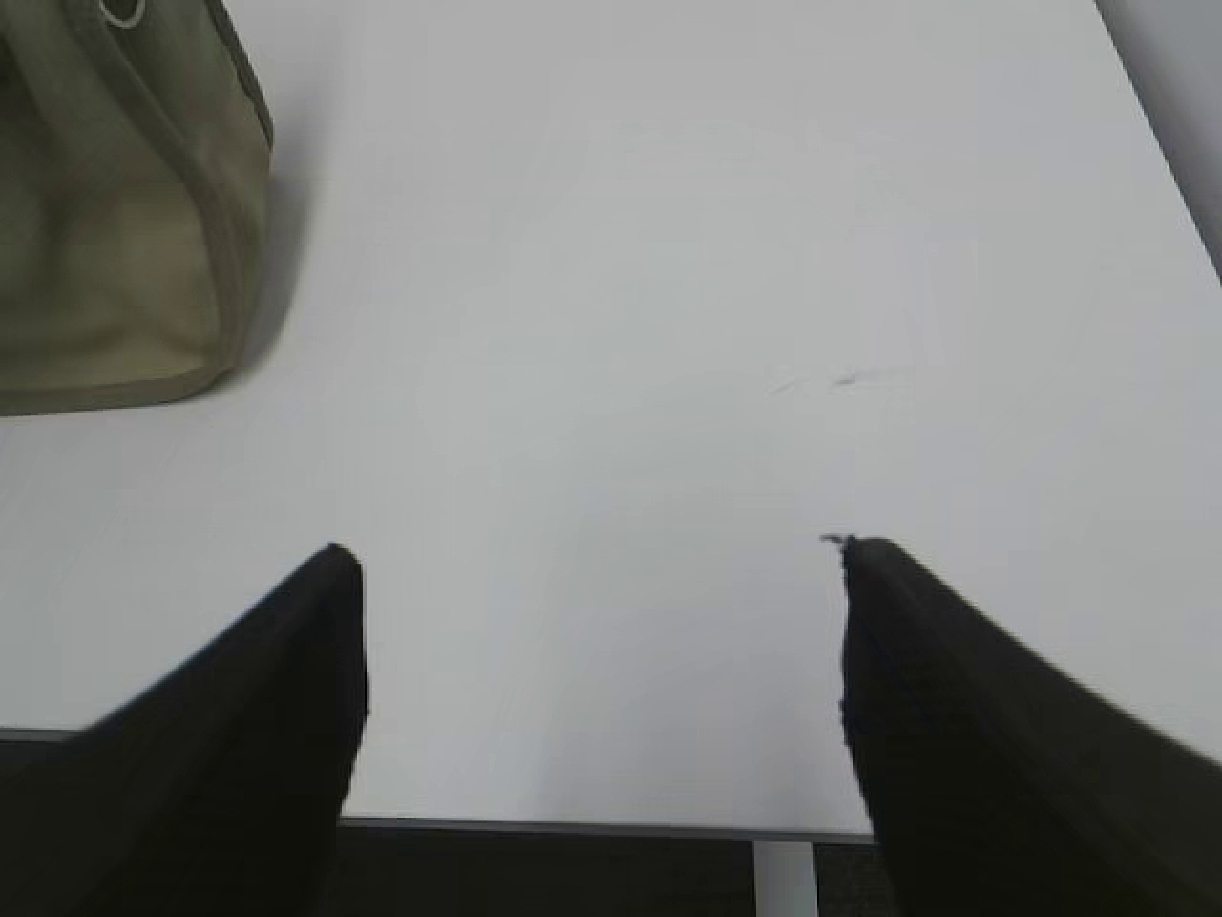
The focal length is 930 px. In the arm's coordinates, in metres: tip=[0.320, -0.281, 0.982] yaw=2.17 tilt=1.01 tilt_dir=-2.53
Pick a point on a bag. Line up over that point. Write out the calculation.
Bag: at (115, 230)
Spot straight below the gripper: (614, 870)
Offset right in the picture ≈ -0.180 m
Offset up in the picture ≈ 0.211 m
Picture right, in the arm's axes = (cos(yaw), sin(yaw)) = (cos(2.17), sin(2.17)) = (-0.564, 0.826)
Picture up, in the arm's axes = (-sin(yaw), cos(yaw)) = (-0.826, -0.564)
Move = offset right × picture right + offset up × picture up = -0.180 × (-0.564, 0.826) + 0.211 × (-0.826, -0.564) = (-0.073, -0.268) m
Target = tip + move = (0.320, -0.281) + (-0.073, -0.268) = (0.247, -0.549) m
Length of the move = √((-0.073)² + (-0.268)²) = 0.278 m
Already lined up (within 0.02 m)? 0.278 ≥ 0.02, so no
